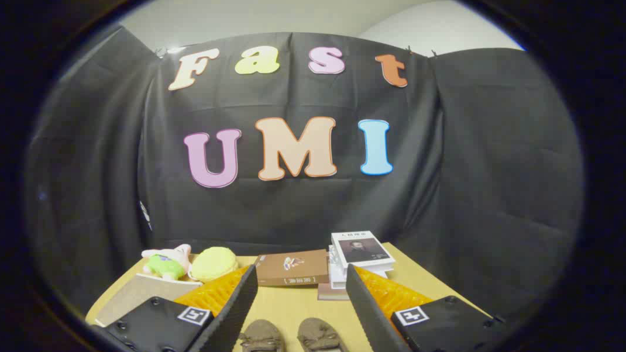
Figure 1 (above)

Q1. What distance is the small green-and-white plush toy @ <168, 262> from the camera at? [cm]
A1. 42.9 centimeters

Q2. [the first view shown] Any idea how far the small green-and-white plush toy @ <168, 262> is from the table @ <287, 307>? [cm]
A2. 42.0 centimeters

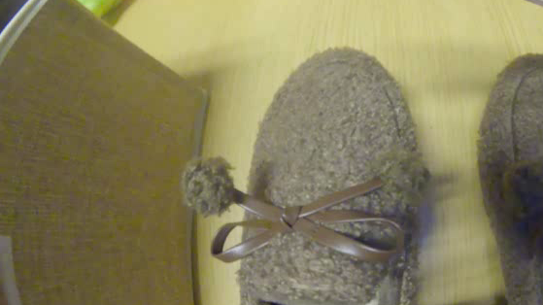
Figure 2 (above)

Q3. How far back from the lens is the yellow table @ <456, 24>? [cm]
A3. 20.0 centimeters

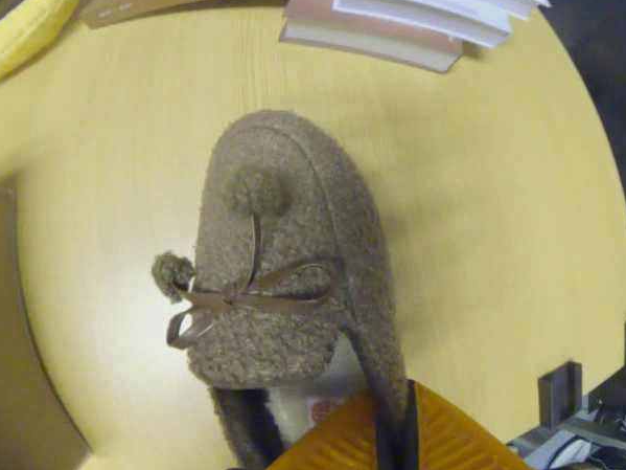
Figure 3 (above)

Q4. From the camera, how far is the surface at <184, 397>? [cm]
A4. 21.2 centimeters

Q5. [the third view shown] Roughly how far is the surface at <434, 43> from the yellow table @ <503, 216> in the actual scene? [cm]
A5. 19.7 centimeters

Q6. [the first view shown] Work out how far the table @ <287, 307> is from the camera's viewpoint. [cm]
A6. 40.7 centimeters

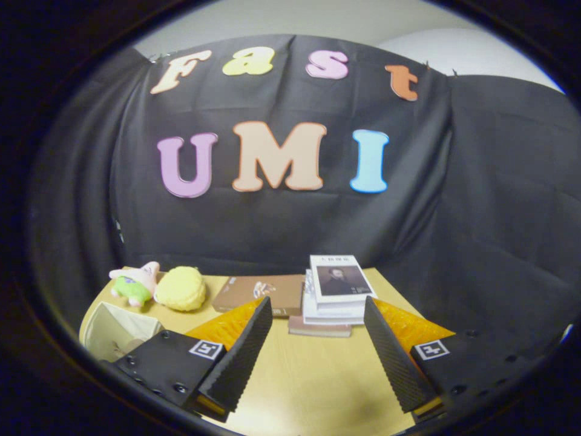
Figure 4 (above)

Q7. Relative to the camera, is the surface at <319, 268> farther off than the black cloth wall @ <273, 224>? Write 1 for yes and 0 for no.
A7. 0

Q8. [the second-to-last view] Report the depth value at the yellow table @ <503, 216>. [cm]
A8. 27.3 centimeters

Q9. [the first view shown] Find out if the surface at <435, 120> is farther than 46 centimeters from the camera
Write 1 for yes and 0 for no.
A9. 1

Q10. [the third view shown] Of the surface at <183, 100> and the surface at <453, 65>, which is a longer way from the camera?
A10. the surface at <453, 65>

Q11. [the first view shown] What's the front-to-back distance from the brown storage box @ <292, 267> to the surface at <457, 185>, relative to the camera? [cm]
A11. 29.5 centimeters

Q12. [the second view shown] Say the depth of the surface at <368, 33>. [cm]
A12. 21.7 centimeters

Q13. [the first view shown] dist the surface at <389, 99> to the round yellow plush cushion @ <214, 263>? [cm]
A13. 115.9 centimeters

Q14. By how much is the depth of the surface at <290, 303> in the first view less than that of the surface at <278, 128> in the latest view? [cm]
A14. 30.1 centimeters

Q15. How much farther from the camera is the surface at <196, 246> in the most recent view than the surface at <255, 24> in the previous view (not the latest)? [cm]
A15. 57.7 centimeters

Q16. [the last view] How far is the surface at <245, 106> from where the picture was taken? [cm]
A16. 69.1 centimeters

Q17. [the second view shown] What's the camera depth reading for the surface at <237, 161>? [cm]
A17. 21.0 centimeters

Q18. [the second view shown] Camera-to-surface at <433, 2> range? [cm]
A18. 21.5 centimeters

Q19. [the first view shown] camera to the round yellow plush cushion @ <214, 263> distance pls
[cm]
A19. 47.8 centimeters

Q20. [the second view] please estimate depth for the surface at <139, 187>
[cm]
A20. 17.1 centimeters

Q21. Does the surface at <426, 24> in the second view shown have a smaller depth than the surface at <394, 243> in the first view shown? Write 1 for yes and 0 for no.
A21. 1

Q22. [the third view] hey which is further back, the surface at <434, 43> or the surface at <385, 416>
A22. the surface at <434, 43>

